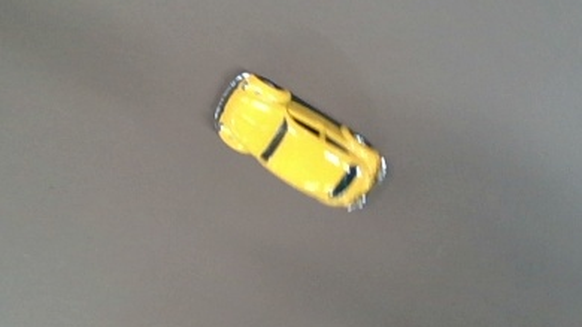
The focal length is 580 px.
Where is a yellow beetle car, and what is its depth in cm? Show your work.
Location: (314, 153)
Opposite edges: (221, 96), (372, 189)
Size in pixels = √((372 − 221)² + (189 − 96)²) = 177 px
True size ≈ 11.3 cm
Distance = focal length × true size ÷ size in pixels = 580 × 11.3 ÷ 177 = 37.0 cm
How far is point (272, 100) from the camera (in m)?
0.352
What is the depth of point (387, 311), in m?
0.414
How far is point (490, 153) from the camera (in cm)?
36.1
